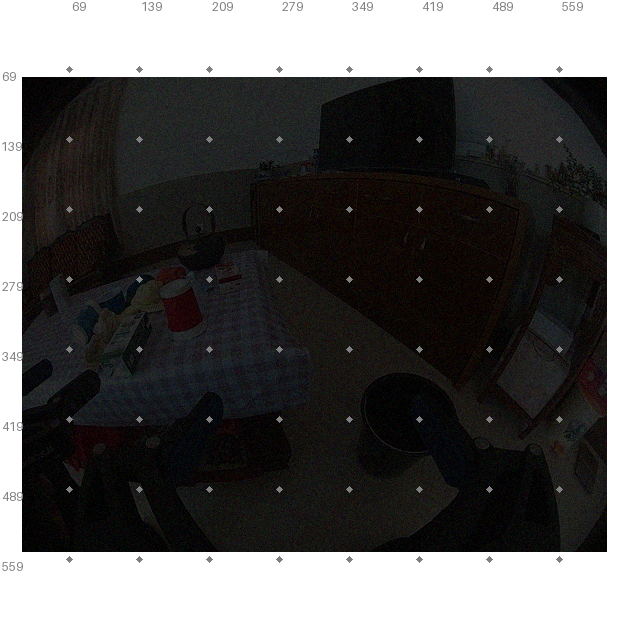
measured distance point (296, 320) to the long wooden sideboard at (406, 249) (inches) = 25.8
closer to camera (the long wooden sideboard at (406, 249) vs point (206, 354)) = point (206, 354)
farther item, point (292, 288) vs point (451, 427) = point (292, 288)
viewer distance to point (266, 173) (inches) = 82.9
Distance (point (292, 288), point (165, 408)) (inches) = 51.1
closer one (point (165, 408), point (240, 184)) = point (165, 408)
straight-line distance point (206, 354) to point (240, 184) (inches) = 109.9
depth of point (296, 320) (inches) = 46.5
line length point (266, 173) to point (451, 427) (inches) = 111.0
